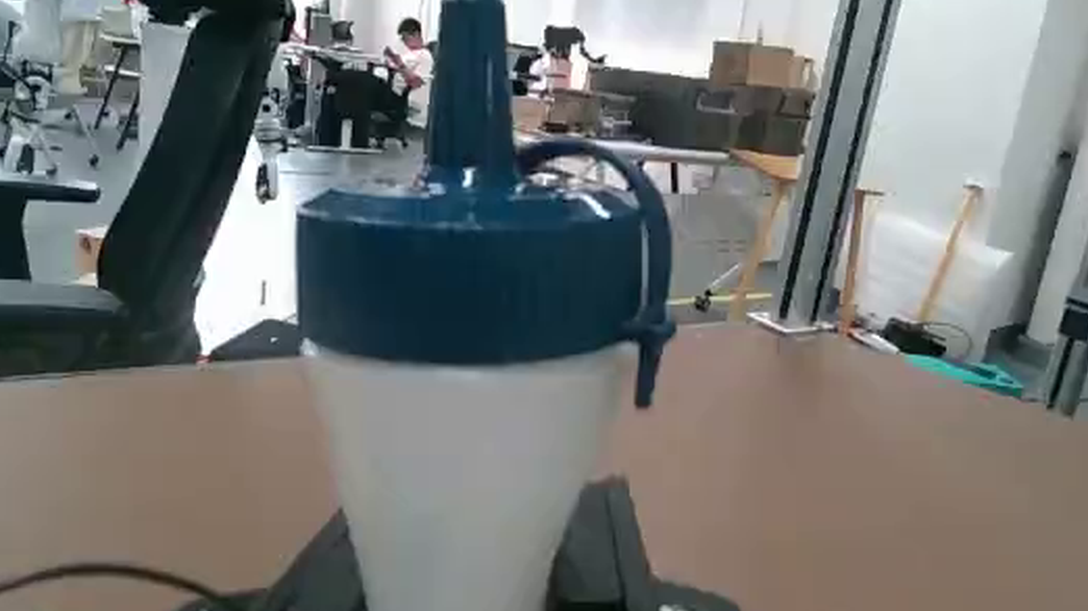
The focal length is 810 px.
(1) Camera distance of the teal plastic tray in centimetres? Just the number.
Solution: 288.6
